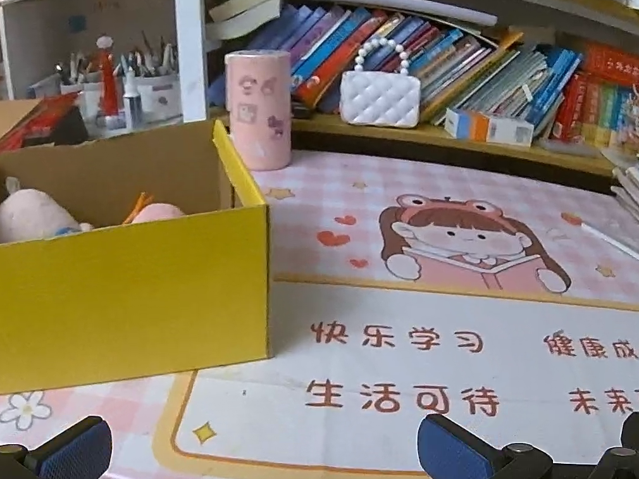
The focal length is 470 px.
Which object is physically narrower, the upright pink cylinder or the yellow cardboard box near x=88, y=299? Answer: upright pink cylinder
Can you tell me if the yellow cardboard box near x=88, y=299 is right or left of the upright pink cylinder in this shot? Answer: left
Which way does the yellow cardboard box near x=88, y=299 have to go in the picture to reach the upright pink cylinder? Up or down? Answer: up
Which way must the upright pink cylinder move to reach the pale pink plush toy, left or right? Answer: left
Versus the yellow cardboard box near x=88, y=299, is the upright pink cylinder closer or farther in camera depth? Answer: farther
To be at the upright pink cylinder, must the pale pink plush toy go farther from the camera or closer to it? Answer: farther
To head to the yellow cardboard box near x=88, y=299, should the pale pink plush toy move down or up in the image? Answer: down
